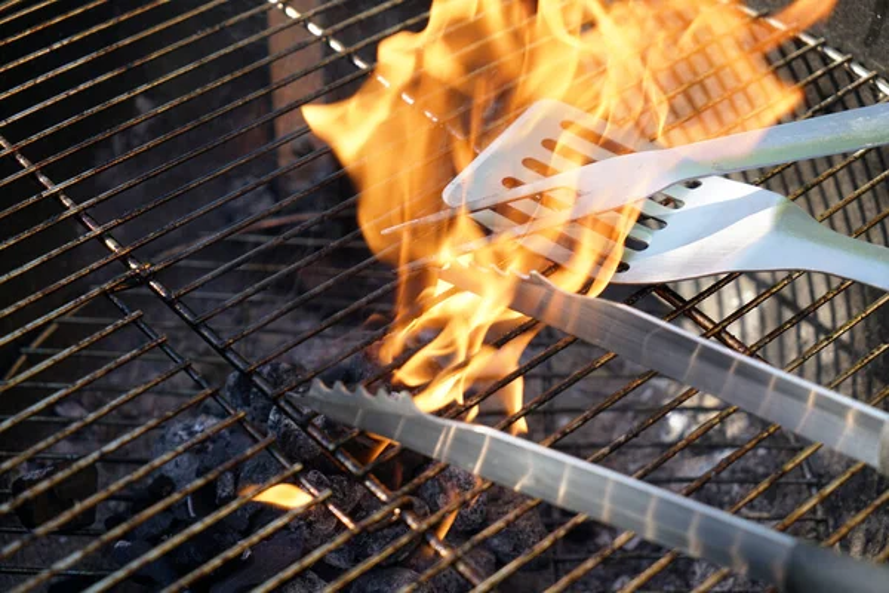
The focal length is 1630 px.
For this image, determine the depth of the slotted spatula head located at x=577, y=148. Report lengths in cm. 72.8 cm
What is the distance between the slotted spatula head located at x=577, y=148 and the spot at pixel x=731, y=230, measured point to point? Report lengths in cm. 9.0 cm
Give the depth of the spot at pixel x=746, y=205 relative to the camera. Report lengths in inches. 26.7 in
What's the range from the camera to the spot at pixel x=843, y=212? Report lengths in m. 0.830 m
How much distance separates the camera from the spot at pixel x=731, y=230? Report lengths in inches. 26.4 in
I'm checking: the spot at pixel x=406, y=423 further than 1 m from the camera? no
